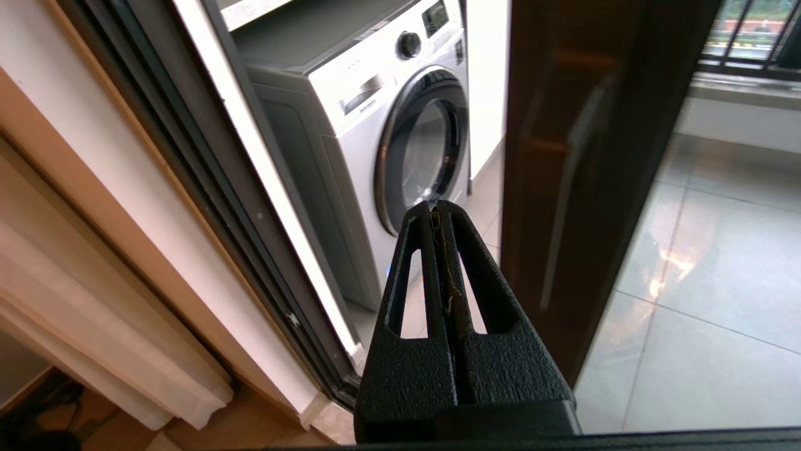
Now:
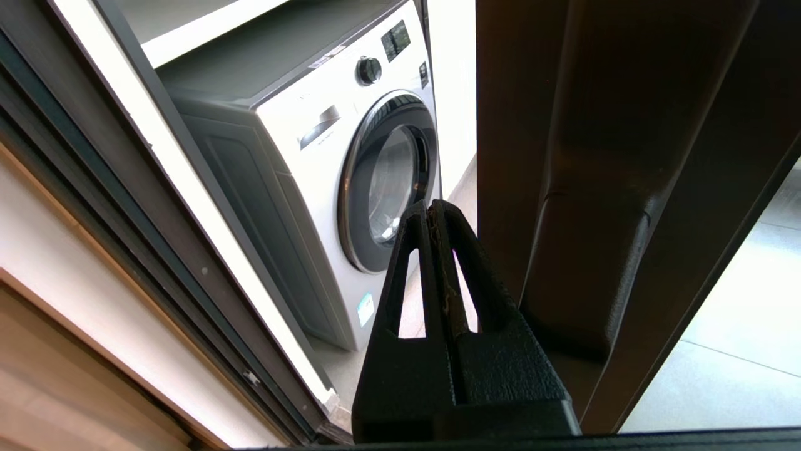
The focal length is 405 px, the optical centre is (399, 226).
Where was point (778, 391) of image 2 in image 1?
[789, 371]
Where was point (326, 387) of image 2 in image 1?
[355, 341]
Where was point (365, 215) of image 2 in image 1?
[398, 183]
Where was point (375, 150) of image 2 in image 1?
[410, 122]
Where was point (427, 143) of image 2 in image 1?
[459, 119]
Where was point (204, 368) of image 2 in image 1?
[253, 305]
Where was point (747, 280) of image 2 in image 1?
[768, 266]
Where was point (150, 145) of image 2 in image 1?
[223, 100]
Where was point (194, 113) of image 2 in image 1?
[255, 80]
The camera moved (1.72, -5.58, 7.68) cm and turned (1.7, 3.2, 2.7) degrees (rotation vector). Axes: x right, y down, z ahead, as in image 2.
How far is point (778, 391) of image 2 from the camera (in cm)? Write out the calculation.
Same point in image 1: (789, 371)
Lens distortion: too large to triangulate
Depth by eye ~ 100.4 cm
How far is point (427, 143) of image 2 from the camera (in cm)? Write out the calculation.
Same point in image 1: (459, 119)
Lens distortion: small
Without the rotation = (459, 119) rotated by (-1.7, -3.2, -2.7) degrees = (431, 130)
Shift in y = 130 - 143 = -13 px
Pixels from centre = 130 - 226 = -96 px
Depth = (focal length * move down - pixels from centre * move ahead) / shift = (405 * (-5.58) - (-96) * 7.68) / (-13) = (-2259.9 - (-737.28)) / (-13) = -1522.62 / (-13) = 117.1 cm
